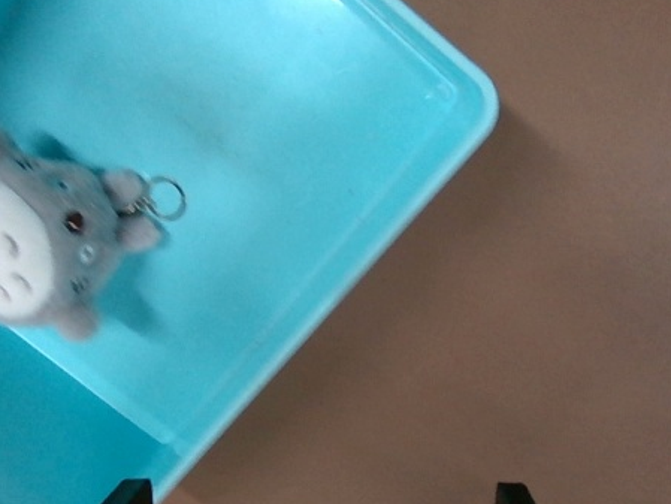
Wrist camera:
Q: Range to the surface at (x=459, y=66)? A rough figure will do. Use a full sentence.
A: The photo places the surface at (x=459, y=66) at a depth of 195 millimetres.
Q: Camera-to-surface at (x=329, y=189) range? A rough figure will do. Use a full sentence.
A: Seen from the camera, the surface at (x=329, y=189) lies at a depth of 321 millimetres.
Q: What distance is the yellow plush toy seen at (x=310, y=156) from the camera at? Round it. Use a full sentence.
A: This image doesn't seem to have a yellow plush toy in it.
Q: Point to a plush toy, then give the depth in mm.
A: (x=29, y=247), 290 millimetres
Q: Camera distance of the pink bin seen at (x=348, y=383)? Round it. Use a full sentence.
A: I can't answer that: there isn't a pink bin in the photo.
